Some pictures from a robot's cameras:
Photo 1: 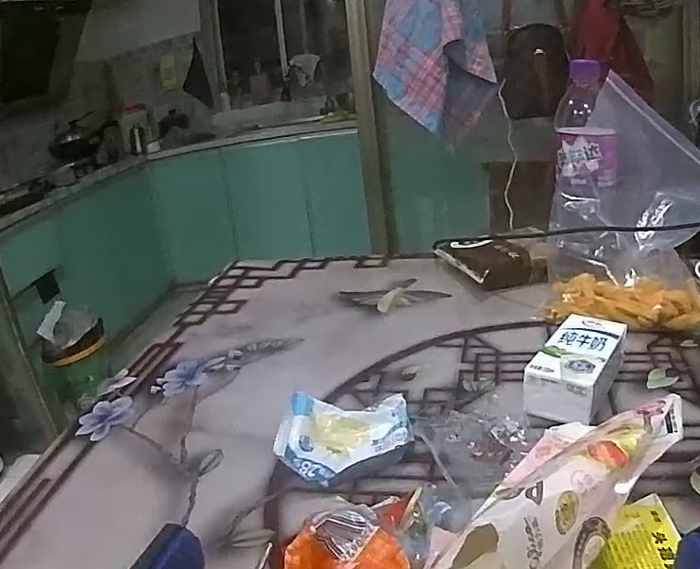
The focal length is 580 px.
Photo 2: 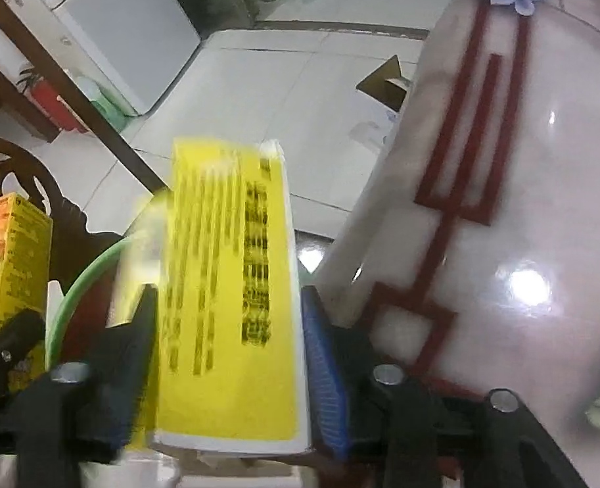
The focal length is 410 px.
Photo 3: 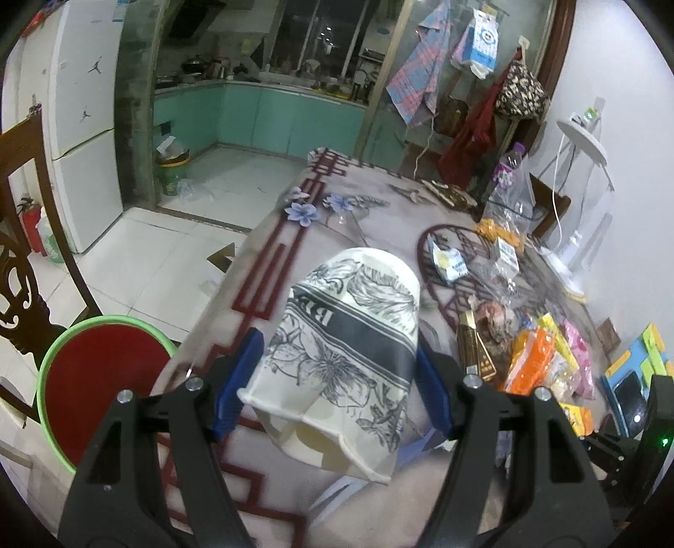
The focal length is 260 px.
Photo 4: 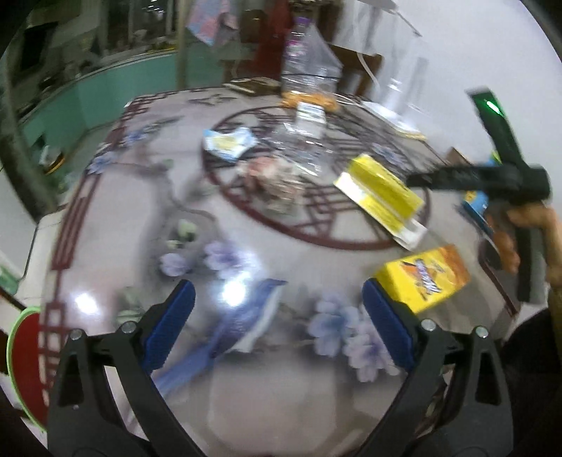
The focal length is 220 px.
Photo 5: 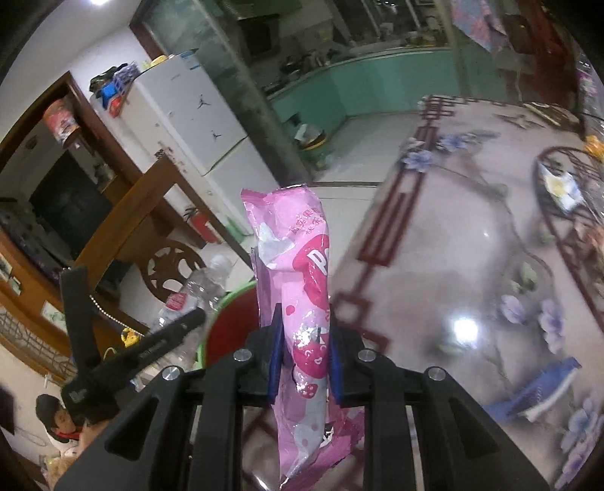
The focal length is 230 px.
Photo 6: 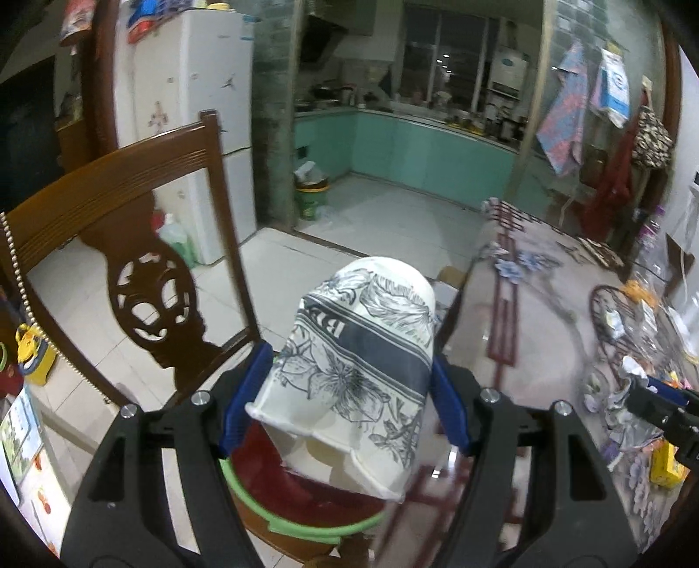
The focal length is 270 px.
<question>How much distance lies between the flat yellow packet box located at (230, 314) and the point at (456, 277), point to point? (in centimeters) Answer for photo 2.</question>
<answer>11.5 centimetres.</answer>
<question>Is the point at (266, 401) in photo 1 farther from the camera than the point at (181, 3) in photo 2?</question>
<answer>No.</answer>
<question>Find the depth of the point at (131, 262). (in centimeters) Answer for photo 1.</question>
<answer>269.2 centimetres.</answer>
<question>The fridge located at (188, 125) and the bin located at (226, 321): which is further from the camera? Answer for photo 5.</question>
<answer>The fridge.</answer>
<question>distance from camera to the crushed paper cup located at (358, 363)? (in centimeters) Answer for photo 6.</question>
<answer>8.7 centimetres.</answer>
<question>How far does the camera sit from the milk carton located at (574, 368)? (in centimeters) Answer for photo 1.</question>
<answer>38.9 centimetres.</answer>
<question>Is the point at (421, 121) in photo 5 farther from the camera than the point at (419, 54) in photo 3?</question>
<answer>No.</answer>
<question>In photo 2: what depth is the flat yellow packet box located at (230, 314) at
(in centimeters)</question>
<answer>10.3 centimetres.</answer>
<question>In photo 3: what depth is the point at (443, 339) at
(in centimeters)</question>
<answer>29.0 centimetres.</answer>
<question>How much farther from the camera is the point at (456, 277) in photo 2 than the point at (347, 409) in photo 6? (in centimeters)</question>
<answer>9.5 centimetres.</answer>
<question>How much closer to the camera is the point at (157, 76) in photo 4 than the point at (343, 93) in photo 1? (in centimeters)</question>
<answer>131.2 centimetres.</answer>
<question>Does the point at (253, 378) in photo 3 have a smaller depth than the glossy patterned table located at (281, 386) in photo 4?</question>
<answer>Yes.</answer>
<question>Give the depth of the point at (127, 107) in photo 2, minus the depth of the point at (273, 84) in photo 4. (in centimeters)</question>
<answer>93.6 centimetres.</answer>
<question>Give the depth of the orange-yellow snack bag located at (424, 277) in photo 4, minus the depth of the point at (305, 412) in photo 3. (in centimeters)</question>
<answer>10.3 centimetres.</answer>
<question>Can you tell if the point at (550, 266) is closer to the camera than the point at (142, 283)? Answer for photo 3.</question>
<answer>Yes.</answer>
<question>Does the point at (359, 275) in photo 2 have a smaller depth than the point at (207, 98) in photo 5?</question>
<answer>Yes.</answer>
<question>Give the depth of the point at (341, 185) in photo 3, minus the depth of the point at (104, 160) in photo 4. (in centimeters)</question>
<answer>25.7 centimetres.</answer>
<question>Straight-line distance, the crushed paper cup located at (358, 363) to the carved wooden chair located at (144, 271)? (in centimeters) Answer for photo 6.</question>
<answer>40.5 centimetres.</answer>
